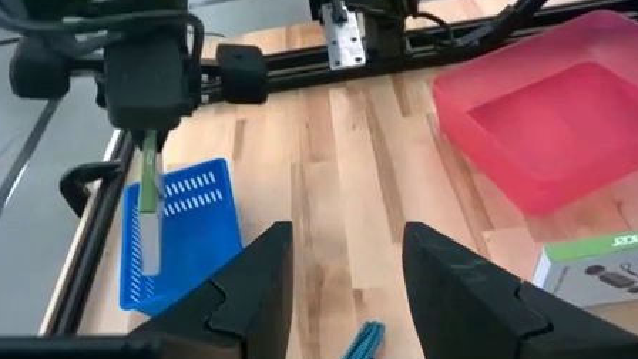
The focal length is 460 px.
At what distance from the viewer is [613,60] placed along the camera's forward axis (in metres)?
0.580

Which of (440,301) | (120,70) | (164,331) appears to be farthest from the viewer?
(120,70)

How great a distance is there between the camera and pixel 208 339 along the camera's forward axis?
56 mm

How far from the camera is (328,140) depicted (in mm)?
590

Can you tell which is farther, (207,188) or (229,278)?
(207,188)

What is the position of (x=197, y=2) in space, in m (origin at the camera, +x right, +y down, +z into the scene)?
(-0.766, -1.112, 2.824)

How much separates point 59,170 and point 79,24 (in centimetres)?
204.5

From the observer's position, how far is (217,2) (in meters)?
2.768

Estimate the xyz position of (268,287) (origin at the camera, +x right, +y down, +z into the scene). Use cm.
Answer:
(-0.8, 1.7, 7.2)

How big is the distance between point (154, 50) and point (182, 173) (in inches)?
9.36

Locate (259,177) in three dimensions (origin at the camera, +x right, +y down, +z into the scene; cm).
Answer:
(-7.3, -0.3, 56.4)

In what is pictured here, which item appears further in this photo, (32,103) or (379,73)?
(32,103)

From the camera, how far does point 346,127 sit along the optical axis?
0.601m

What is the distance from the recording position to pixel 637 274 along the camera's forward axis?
367mm

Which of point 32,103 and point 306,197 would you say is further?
point 32,103

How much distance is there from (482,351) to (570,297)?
0.368 meters

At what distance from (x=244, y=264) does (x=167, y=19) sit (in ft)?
0.842

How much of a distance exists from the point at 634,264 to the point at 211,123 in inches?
20.14

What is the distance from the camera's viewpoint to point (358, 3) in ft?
1.829

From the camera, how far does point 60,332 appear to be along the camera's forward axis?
44.5cm

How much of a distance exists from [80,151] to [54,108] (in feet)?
1.563

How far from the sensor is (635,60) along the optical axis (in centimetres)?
55.4

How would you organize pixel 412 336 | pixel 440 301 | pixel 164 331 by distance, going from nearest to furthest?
pixel 164 331, pixel 440 301, pixel 412 336
